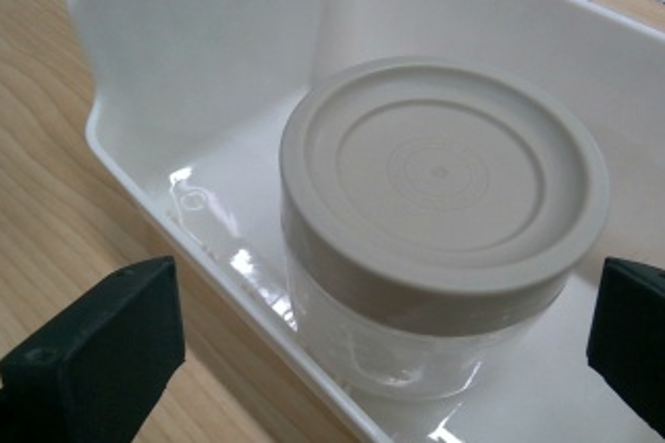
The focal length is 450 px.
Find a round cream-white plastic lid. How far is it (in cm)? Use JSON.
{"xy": [443, 175], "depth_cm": 11.2}
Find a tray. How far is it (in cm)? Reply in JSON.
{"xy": [208, 67], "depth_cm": 20.3}
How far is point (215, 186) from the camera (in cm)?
21.8
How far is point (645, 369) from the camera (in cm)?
7.9
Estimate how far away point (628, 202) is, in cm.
17.2
